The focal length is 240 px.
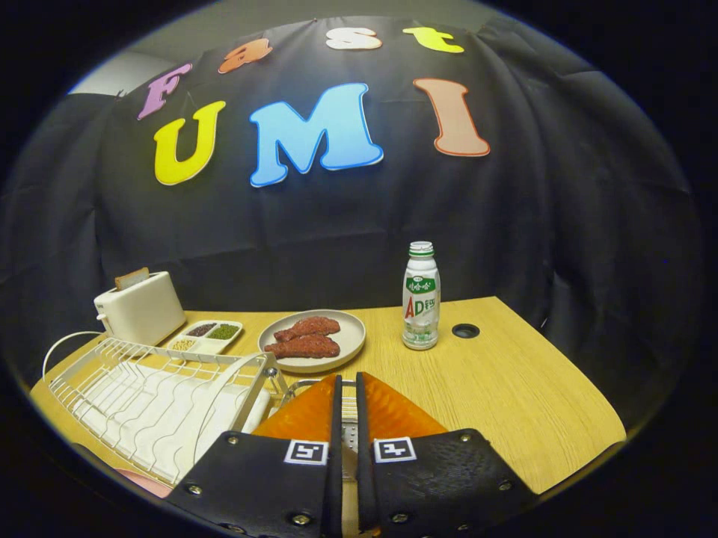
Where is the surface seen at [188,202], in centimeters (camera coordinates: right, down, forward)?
(-47.4, -22.1, 54.5)

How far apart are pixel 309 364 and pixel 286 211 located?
39.4 centimetres

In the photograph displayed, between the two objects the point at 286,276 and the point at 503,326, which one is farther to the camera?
the point at 286,276

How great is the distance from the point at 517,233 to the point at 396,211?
1.077 ft

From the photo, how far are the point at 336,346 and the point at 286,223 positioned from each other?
347mm

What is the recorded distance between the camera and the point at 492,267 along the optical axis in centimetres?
55.8

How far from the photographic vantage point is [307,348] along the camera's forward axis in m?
0.366

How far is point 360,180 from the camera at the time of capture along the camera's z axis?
1.692 ft

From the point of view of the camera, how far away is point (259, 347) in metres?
0.370

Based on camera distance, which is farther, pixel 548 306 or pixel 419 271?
pixel 548 306

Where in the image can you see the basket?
(348, 418)

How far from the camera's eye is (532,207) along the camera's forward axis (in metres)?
0.513

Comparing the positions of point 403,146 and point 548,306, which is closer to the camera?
point 403,146

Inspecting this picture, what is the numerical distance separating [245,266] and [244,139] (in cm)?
39.3

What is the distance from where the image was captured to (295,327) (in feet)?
1.455

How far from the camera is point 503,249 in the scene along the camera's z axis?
21.47 inches

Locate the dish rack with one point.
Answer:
(155, 407)

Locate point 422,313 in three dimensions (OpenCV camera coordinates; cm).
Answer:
(9.2, 7.3, 34.2)

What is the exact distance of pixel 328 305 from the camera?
1.947 ft
